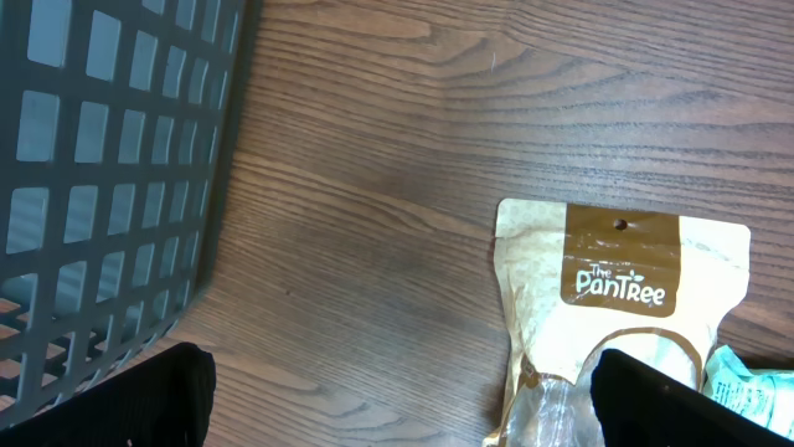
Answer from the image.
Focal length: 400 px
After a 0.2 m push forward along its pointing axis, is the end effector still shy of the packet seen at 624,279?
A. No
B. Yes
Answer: A. No
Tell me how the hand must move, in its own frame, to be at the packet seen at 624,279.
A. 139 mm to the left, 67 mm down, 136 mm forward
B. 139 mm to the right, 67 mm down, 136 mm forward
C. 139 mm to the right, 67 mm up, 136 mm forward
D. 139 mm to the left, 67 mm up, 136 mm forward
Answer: B. 139 mm to the right, 67 mm down, 136 mm forward
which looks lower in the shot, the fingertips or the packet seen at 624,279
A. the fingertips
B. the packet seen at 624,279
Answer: A. the fingertips
